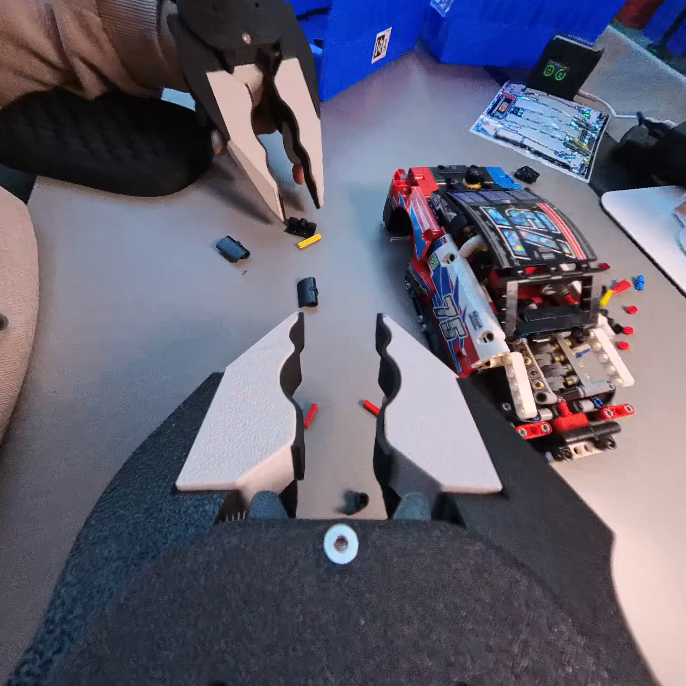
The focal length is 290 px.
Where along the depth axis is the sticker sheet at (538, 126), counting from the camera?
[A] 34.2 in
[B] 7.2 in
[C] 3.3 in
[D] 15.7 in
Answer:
[D]
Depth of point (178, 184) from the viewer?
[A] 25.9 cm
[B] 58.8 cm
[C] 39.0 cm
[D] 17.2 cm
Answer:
[A]
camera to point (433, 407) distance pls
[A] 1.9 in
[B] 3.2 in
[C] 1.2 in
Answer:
[B]
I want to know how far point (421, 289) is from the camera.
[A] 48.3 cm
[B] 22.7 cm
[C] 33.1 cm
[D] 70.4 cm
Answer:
[B]
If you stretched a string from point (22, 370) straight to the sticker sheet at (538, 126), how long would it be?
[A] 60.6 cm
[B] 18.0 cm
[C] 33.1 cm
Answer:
[A]
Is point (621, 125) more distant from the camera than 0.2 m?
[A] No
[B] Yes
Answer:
[B]
